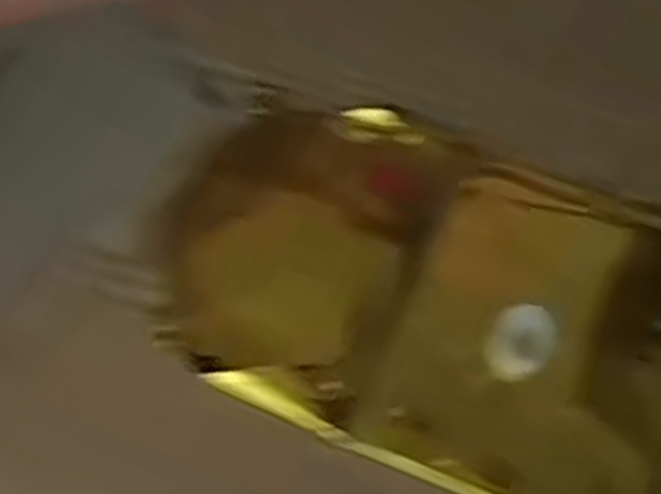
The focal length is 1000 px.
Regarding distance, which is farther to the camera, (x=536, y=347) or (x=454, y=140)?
(x=454, y=140)

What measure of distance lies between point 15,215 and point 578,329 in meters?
0.26

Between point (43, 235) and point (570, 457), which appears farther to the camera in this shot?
point (43, 235)

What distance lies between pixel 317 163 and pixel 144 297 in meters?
0.10

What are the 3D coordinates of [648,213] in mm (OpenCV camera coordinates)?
(141, -15, 435)

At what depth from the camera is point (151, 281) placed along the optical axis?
1.461 ft

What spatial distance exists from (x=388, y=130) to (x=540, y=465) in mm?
162

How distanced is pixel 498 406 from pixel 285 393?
3.52 inches

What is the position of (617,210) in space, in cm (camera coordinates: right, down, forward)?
(12.7, -1.6, 43.6)

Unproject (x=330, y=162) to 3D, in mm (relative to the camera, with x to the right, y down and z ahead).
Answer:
(0, -38, 450)

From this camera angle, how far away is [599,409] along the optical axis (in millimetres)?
407

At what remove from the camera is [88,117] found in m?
0.48

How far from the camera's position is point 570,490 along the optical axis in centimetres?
40.4

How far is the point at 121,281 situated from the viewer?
1.462 feet

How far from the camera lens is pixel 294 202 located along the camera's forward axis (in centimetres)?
45.1

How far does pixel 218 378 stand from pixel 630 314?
0.18 m

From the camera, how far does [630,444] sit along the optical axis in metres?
0.40

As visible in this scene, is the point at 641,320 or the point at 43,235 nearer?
the point at 641,320

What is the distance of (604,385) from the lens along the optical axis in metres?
0.41

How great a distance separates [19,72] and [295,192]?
0.474ft

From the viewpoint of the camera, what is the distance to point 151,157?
1.566 feet
